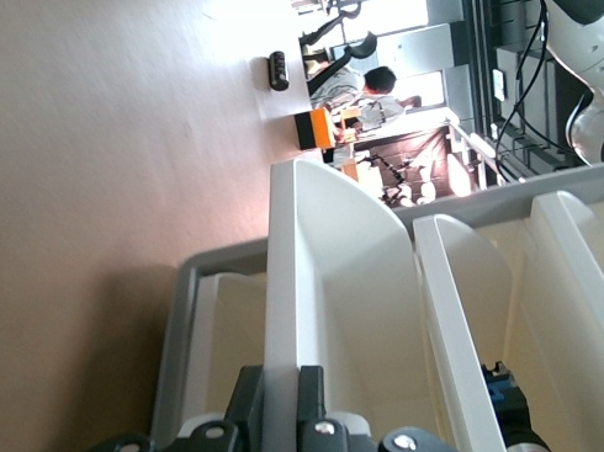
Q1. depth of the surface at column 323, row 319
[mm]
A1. About 241 millimeters

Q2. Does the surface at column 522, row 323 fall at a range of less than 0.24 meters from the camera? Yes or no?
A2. No

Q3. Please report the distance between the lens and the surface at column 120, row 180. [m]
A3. About 0.252 meters

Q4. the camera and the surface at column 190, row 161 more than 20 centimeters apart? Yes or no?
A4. Yes

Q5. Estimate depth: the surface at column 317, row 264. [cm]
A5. About 25.1 centimeters

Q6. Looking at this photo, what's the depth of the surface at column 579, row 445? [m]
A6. About 0.260 meters

